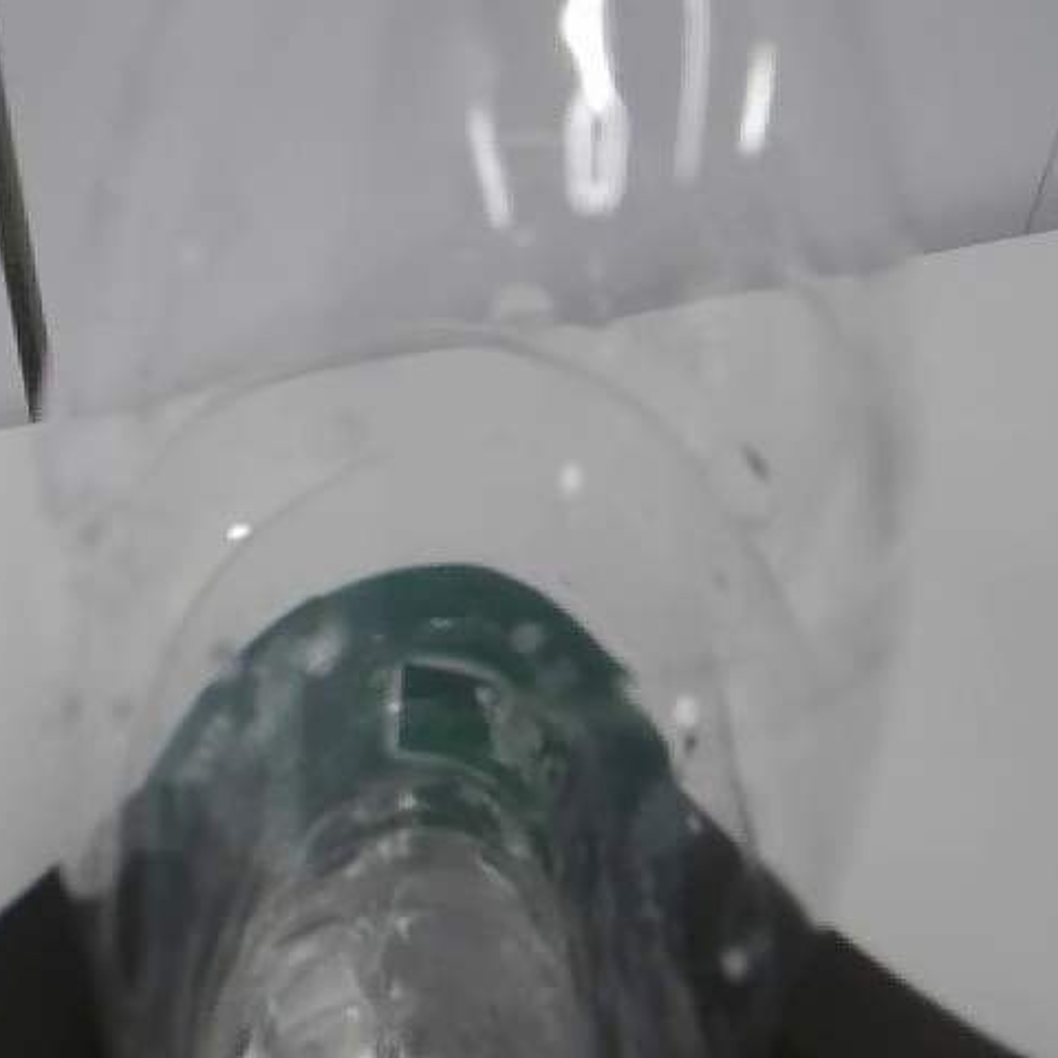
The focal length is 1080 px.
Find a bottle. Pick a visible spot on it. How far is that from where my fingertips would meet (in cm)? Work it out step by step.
Where the fingertips would meet: at (414, 778), depth ≈ 12.0 cm
Bottle: at (474, 452), depth ≈ 28.0 cm
Forward = object depth - fingertip depth = 28.0 - 12.0 = 16.0 cm
Right of the fingertips ≈ 1.9 cm
Down from the fingertips ≈ -4.2 cm
Distance = sqrt(forward^2 + right^2 + down^2) = sqrt(16.0^2 + 1.9^2 + (-4.2)^2) = 16.7 cm
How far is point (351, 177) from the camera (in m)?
0.30
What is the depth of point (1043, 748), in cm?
19.9
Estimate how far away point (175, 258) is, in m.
0.29
